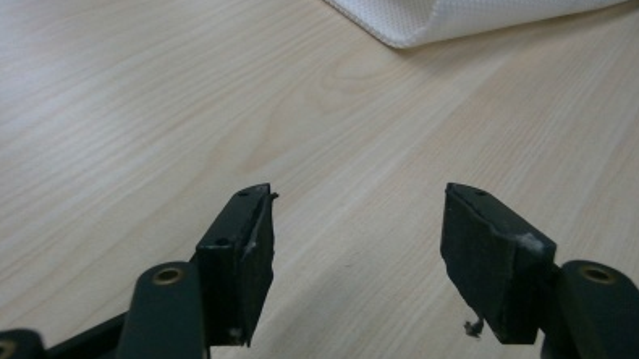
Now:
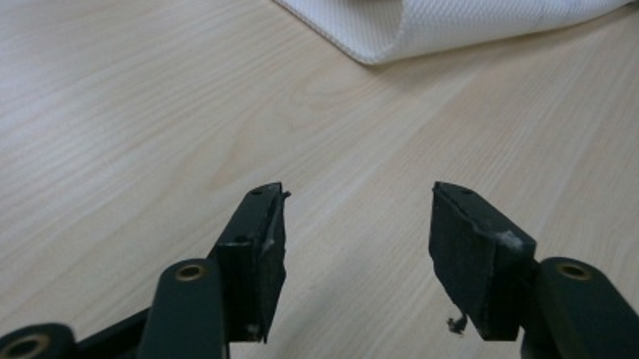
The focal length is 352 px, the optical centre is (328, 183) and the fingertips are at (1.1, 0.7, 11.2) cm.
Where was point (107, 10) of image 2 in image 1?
out of view
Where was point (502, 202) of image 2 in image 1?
[536, 187]
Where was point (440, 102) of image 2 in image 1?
[472, 86]
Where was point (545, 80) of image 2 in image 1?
[581, 62]
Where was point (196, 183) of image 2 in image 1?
[231, 165]
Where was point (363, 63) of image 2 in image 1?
[393, 47]
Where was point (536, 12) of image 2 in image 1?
out of view
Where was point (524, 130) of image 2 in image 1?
[559, 113]
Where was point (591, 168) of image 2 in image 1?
[629, 153]
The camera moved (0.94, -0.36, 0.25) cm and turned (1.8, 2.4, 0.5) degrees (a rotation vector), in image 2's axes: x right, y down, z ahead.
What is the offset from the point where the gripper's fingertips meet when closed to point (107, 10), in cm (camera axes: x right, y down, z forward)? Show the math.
Match in image 1: out of view, so can't triangulate
Estimated depth ≈ 26.0 cm
Right of the camera ≈ -16.5 cm
Down from the camera ≈ -13.0 cm
From the fingertips = (right, down, depth) − fingertips = (-16.5, -13.0, 26.0) − (1.1, 0.7, 11.2) = (-17.6, -13.7, 14.8) cm
Between the fingers? no
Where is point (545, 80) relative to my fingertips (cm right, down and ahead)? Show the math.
Match in image 1: (581, 62)
Lens distortion: small
Corrected for the turn = (581, 62) rotated by (-1.8, -2.4, -0.5) degrees = (556, 75)
Disparity in x = 556 − 545 = 11 px
Pixels from centre = 556 − 328 = 228 px
Depth = (focal length × move right − pixels from centre × move ahead) / disparity = (352 × 0.94 − 228 × 0.25) / 11 = (330.88 − 57) / 11 = 273.88 / 11 = 24.9 cm
Right of the camera ≈ 15.6 cm
Down from the camera ≈ -7.4 cm
From the fingertips = (right, down, depth) − fingertips = (15.6, -7.4, 24.9) − (1.1, 0.7, 11.2) = (14.5, -8.1, 13.7) cm
Between the fingers? no
